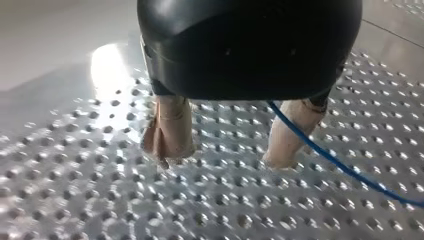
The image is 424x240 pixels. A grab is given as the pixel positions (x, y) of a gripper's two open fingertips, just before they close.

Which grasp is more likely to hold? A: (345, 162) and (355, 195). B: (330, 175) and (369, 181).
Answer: A

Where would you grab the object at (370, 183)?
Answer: [[337, 146], [357, 213]]

